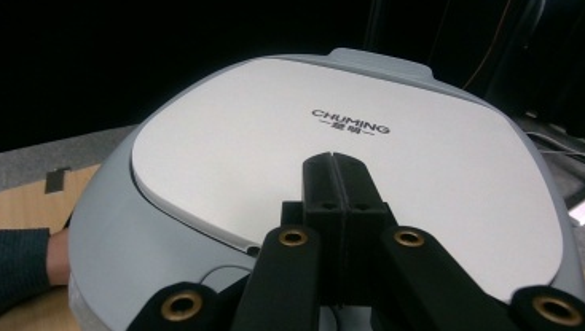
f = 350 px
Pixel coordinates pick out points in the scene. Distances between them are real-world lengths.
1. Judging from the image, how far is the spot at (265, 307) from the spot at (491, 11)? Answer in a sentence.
The spot at (265, 307) and the spot at (491, 11) are 60.0 inches apart.
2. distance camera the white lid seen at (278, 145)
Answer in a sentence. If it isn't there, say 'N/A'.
Along the camera's viewing axis, the white lid seen at (278, 145) is 5.9 inches out.
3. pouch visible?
nope
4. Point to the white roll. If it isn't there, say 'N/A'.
N/A
